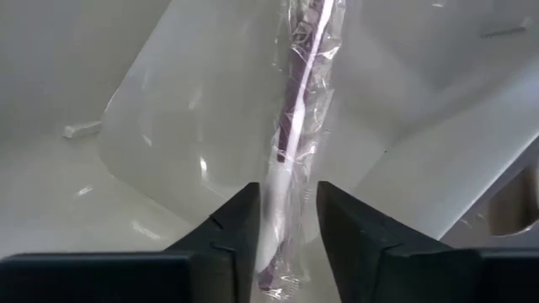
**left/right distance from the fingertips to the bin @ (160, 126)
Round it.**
left 6 cm

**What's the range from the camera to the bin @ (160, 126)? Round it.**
13 cm

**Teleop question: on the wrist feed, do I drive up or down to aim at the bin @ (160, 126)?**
up

